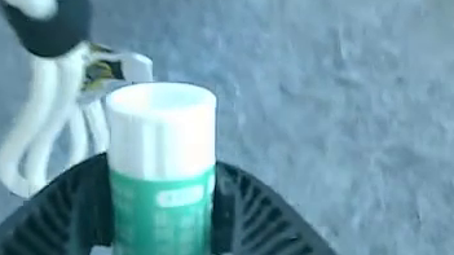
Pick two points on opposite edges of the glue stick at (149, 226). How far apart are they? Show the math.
True size ≈ 1.9 cm
Edge pixels: (114, 226), (211, 226)
Size in pixels = 211 - 114 = 97 px
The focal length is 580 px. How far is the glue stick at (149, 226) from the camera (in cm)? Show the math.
Distance from the camera = focal length * true size / size in pixels = 580 * 1.9 / 97 = 11.4 cm
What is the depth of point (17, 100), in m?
0.242
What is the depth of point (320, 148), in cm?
24.3
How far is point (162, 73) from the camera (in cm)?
25.1
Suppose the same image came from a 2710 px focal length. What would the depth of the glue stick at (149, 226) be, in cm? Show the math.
Distance from the camera = focal length * true size / size in pixels = 2710 * 1.9 / 97 = 53.1 cm
